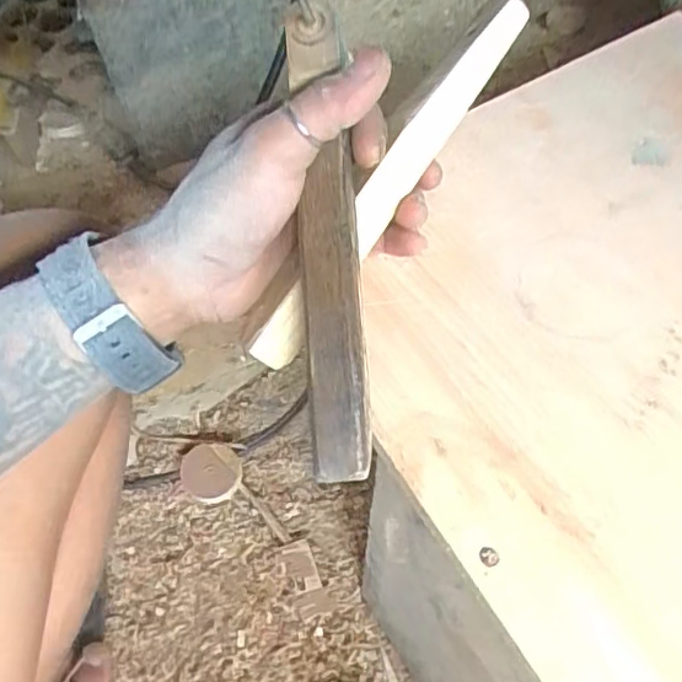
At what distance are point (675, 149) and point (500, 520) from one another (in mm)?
228

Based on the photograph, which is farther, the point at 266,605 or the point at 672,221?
the point at 266,605

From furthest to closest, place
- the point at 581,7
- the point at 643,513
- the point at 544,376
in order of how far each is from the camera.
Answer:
the point at 581,7
the point at 544,376
the point at 643,513

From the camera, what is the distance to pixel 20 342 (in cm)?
27.6

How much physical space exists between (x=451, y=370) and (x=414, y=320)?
0.03 m

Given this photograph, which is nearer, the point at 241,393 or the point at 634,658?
the point at 634,658

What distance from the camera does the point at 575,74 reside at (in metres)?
0.40

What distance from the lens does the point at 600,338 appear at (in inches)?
12.07

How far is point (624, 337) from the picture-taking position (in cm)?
30.7

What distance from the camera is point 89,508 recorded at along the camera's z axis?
0.39 metres

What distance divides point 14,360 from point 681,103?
1.174 feet

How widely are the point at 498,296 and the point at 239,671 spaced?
367 millimetres

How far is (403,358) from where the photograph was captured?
0.989 ft

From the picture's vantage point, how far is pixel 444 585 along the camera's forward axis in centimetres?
30.3

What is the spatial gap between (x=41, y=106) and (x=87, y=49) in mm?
185

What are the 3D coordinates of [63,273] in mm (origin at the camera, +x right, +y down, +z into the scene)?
(-112, -27, 280)

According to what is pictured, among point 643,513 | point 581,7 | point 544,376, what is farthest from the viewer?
point 581,7

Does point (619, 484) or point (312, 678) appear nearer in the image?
point (619, 484)

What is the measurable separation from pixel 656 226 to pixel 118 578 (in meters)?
0.48

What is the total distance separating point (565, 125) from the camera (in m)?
0.38

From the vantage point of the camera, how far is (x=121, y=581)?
57.5 centimetres

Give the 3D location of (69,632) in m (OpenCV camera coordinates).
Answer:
(-0.153, 0.164, 0.385)

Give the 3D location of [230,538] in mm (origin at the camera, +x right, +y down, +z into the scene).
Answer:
(-94, 167, 584)
